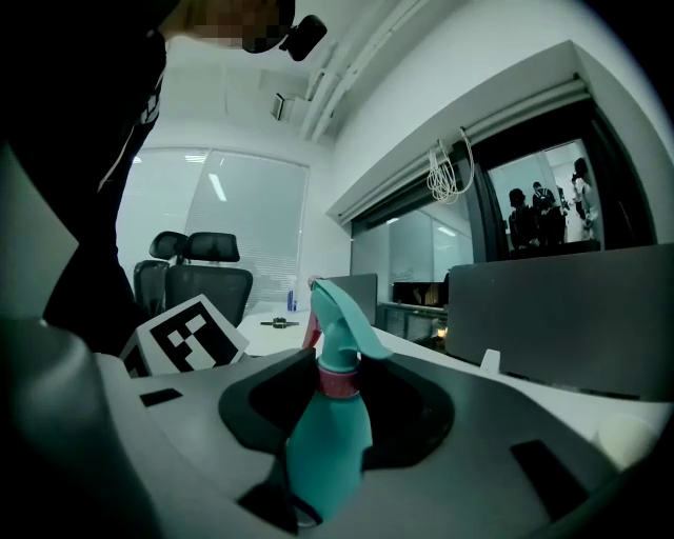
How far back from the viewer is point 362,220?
1.836m

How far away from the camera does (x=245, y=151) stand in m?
1.402

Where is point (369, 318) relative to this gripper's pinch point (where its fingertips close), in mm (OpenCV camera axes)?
(154, 171, 624)

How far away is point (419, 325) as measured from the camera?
4.589ft

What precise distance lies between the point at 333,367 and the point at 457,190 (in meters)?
1.007

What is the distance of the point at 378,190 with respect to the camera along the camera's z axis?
3.796ft

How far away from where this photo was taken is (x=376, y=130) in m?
0.947

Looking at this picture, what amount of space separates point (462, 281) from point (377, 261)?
4.640 feet

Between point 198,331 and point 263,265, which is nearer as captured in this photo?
point 198,331

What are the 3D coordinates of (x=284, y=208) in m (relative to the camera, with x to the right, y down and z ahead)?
(-0.573, -0.674, 1.607)

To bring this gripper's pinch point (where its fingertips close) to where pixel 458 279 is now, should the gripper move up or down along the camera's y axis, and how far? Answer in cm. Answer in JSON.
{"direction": "up", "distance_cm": 3.2}

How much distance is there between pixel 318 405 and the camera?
0.087 metres

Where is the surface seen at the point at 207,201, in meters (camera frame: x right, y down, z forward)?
(-1.309, -0.704, 1.266)

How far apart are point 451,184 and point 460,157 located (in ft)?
0.632

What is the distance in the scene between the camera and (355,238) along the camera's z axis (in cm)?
186.3

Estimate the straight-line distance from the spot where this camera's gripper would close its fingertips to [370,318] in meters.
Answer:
0.655

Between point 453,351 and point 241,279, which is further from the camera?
point 241,279

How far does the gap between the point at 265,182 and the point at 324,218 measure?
2.537 feet

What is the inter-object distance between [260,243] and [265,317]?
960mm

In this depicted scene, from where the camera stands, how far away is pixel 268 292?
60.11 inches

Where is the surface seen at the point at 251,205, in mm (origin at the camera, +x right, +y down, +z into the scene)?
(-901, -681, 1466)

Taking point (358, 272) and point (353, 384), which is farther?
point (358, 272)

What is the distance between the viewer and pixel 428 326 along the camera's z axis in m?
1.317

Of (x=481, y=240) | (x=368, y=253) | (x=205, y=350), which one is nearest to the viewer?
(x=205, y=350)

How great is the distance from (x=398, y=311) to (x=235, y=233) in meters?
1.878

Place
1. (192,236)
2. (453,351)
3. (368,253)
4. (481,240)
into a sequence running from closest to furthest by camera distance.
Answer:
1. (453,351)
2. (481,240)
3. (192,236)
4. (368,253)

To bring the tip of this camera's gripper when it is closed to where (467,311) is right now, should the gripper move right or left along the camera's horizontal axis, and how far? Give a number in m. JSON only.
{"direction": "right", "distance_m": 0.320}
